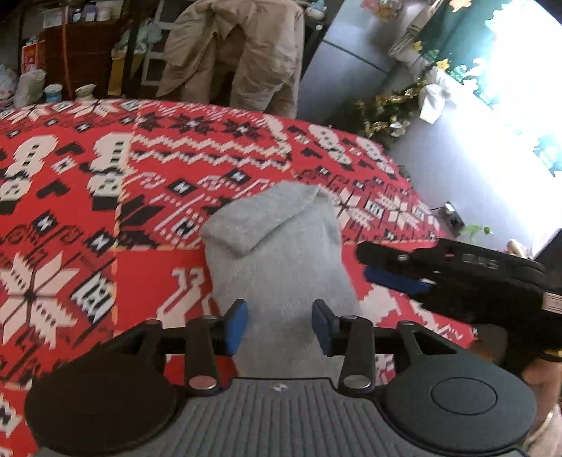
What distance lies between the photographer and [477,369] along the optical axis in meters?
0.051

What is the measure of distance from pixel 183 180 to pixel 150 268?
118mm

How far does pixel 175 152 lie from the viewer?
0.972 feet

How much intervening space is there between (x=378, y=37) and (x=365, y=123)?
556 millimetres

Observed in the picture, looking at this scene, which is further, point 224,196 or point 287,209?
point 224,196

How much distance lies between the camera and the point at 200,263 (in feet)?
0.729

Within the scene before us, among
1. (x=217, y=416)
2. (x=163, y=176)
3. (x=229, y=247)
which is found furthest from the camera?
(x=163, y=176)

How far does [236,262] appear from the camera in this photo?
0.190 metres

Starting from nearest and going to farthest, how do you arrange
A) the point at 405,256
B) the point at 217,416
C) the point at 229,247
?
the point at 217,416
the point at 405,256
the point at 229,247

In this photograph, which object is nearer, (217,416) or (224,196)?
(217,416)

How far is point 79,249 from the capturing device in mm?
177

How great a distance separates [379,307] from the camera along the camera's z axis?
27.1 cm

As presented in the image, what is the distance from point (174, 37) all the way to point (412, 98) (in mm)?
1176

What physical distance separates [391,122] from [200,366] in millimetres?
1483

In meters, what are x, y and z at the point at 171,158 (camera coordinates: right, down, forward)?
(-0.134, -0.107, 0.288)

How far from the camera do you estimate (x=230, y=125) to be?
382mm

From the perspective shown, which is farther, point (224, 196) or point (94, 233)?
point (224, 196)

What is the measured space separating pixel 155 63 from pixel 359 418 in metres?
1.848

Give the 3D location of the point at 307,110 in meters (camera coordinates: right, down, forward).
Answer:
(0.161, -0.807, 1.412)

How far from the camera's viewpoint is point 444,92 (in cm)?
93.8

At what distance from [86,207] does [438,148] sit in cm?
138.9

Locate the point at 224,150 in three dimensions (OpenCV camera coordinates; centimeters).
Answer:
(-7.7, -12.9, 33.5)

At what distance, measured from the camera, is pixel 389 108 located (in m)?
1.198
